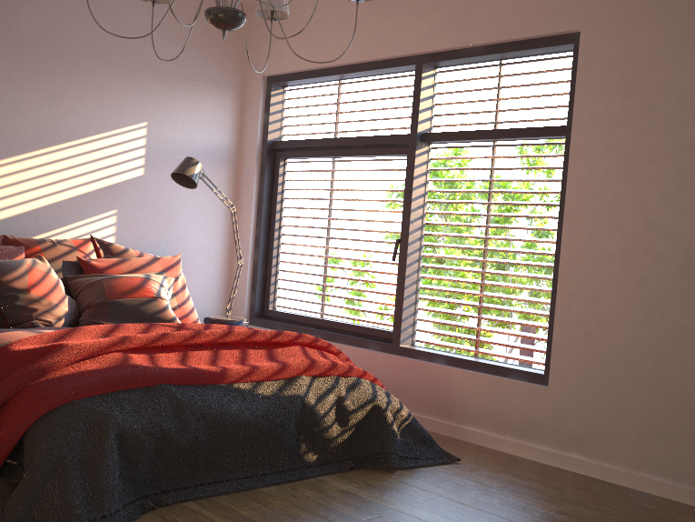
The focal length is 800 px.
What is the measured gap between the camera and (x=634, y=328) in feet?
13.6

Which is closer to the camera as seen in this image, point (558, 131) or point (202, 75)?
point (558, 131)

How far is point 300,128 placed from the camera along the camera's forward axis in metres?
6.15

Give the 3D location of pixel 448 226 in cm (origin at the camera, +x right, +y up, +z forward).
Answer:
(64, 22, 517)

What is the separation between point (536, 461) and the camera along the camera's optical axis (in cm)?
447

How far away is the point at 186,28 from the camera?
19.4ft

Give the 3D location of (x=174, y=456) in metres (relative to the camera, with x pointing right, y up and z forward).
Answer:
(-0.71, -0.80, 3.26)

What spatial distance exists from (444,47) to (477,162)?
73cm

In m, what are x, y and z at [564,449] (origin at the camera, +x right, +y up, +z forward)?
(1.16, -1.01, 4.37)

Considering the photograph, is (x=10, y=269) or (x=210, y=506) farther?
(x=10, y=269)

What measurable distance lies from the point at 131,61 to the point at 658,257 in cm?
368

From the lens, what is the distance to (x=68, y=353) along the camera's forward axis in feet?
10.6

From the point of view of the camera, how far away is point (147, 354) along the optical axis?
141 inches

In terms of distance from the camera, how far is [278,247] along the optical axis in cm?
628

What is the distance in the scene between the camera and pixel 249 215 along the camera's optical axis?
6.27m

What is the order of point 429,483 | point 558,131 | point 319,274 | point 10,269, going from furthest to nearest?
point 319,274
point 558,131
point 10,269
point 429,483

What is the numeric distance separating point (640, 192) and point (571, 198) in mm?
373

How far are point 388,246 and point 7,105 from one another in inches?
103

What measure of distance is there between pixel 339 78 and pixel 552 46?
1757 millimetres

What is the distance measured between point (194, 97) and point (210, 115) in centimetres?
19

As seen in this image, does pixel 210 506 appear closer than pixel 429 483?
Yes

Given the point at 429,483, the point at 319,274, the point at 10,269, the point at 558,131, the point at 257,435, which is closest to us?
the point at 257,435

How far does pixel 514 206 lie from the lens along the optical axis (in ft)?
15.9
